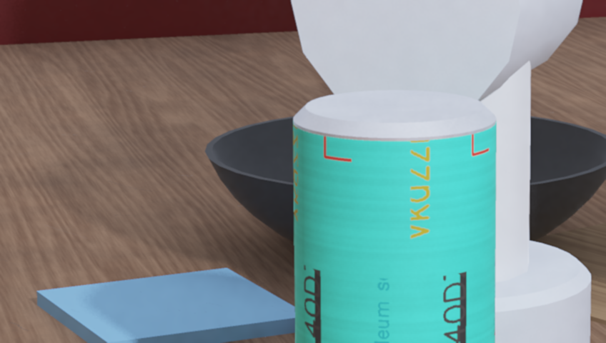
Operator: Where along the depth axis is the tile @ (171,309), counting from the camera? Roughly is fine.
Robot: 1.0m
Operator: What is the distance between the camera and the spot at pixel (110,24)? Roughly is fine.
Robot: 1.7m
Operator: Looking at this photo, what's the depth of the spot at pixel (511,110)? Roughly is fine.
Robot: 0.9m
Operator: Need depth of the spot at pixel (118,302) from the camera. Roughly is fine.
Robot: 1.0m
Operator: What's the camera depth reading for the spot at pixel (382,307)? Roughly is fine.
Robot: 0.8m
